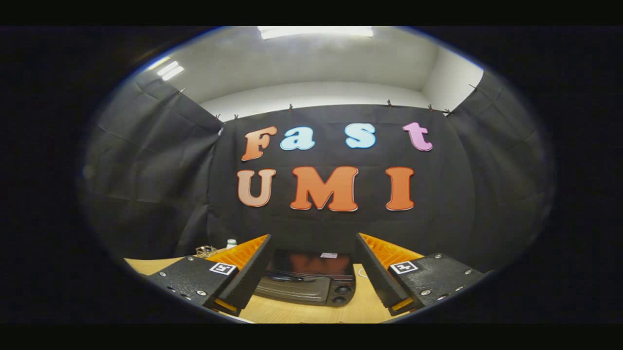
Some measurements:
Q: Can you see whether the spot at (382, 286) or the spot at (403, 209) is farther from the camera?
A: Probably the spot at (403, 209).
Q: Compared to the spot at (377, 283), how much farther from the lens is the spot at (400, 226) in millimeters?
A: By about 622 millimetres.
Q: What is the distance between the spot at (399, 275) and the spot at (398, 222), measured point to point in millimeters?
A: That's roughly 784 millimetres.
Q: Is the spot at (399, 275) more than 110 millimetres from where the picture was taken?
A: no
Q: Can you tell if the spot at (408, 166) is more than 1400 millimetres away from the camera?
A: no
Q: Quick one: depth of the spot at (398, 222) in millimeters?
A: I'd say 711 millimetres.
